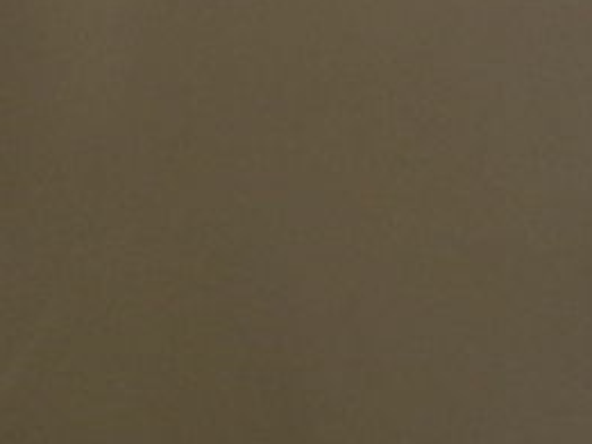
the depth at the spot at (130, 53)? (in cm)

Estimated at 34.8 centimetres.

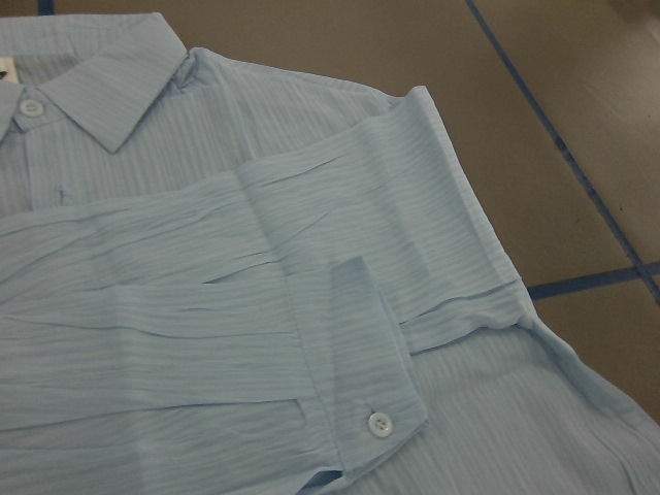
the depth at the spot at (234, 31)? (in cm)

Estimated at 40.2 centimetres.

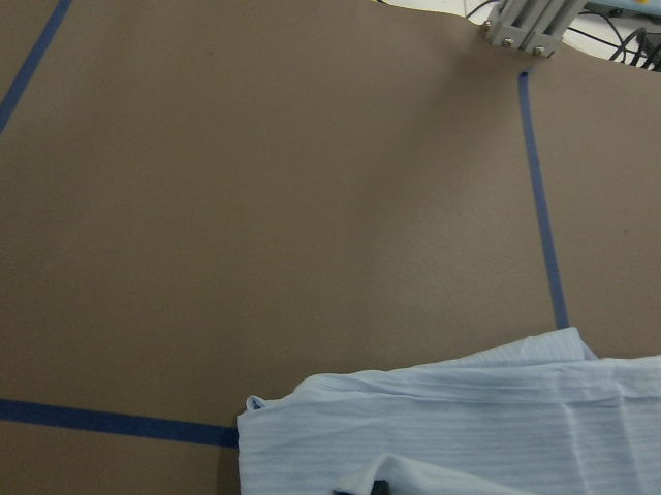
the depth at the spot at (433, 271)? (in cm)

Estimated at 33.3 centimetres.

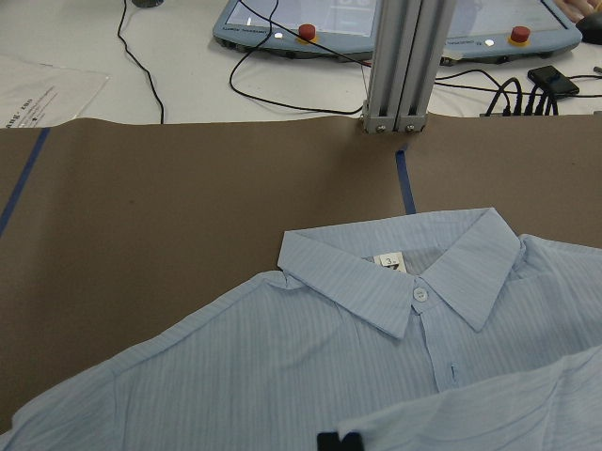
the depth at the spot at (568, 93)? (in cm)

Estimated at 69.6 centimetres.

